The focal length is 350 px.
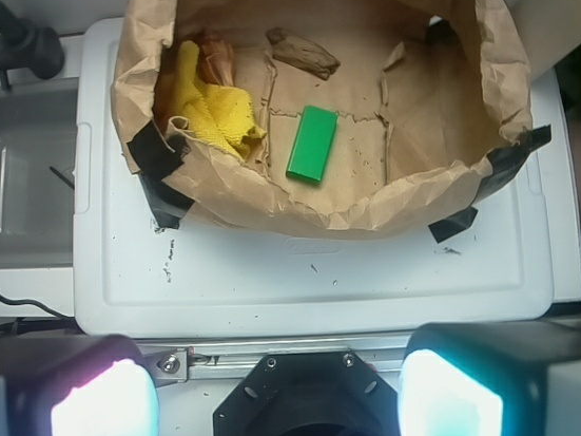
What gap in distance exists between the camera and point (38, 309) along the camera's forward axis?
0.275 m

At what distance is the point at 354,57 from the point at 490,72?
0.142 m

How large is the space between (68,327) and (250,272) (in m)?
0.167

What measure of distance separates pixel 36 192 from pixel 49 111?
7.8cm

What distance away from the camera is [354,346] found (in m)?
0.282

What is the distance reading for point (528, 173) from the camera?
311mm

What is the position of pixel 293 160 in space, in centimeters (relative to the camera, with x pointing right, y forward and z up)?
(0.3, 28.9, 4.7)

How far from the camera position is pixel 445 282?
0.963 ft

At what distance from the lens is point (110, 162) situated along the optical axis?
293 millimetres

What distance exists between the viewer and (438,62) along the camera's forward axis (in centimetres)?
31.0

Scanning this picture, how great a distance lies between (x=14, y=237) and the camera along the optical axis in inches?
11.31

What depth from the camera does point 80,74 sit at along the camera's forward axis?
0.994 feet

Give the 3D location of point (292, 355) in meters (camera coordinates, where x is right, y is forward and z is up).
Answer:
(0.002, 0.259, -0.103)

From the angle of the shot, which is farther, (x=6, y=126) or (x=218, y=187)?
(x=6, y=126)

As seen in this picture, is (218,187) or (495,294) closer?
(218,187)

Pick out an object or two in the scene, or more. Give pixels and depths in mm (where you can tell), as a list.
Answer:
- paper bag (364, 203)
- green block (312, 143): 293 mm

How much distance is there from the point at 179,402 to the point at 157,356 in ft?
0.142
